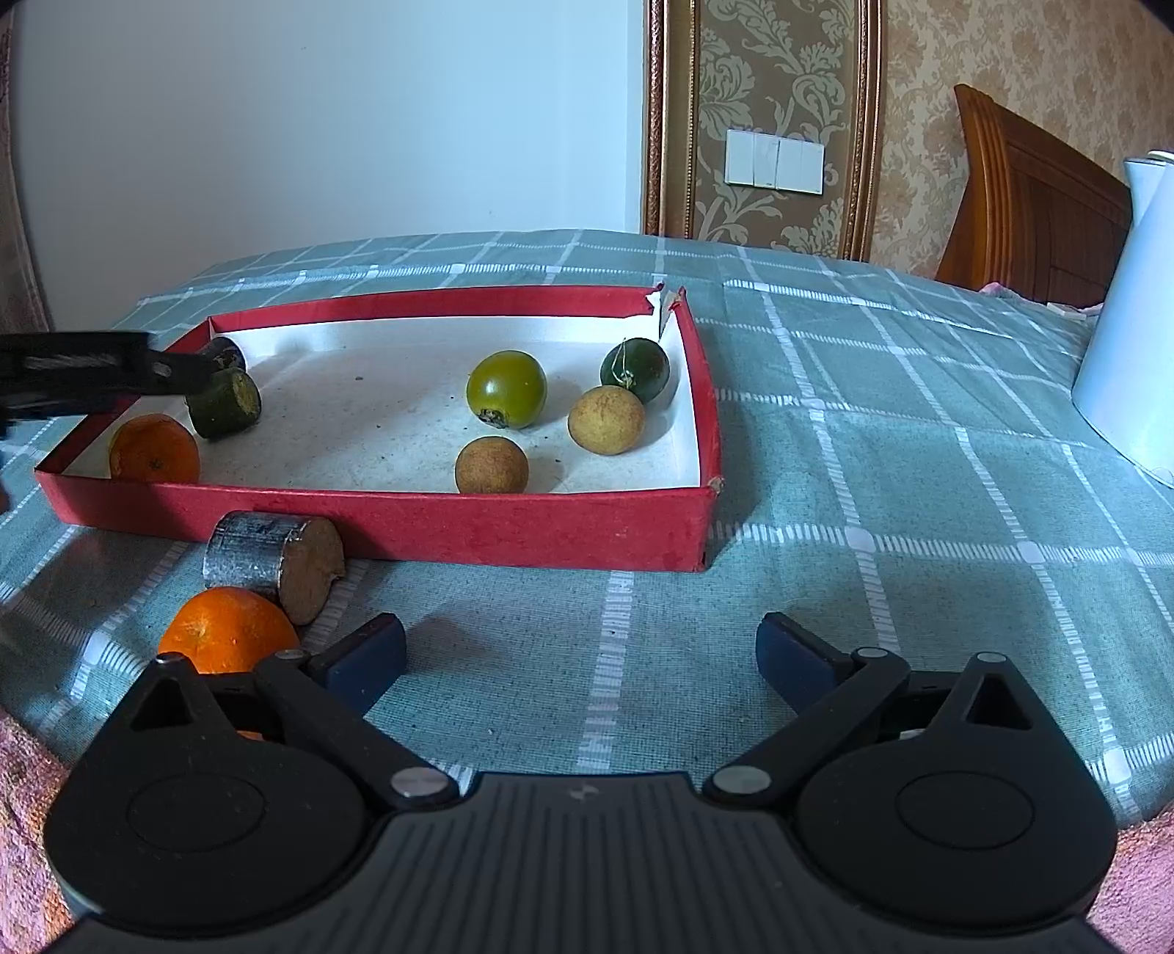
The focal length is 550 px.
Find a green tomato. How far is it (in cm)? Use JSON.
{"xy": [507, 390], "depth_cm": 22.6}
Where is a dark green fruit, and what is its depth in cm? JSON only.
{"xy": [635, 370], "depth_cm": 23.1}
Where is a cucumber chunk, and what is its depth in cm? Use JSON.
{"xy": [224, 403], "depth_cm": 22.9}
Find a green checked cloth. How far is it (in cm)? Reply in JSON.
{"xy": [918, 456], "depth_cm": 23.5}
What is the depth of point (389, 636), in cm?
12.2
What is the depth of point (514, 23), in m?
0.614
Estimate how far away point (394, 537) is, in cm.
16.8
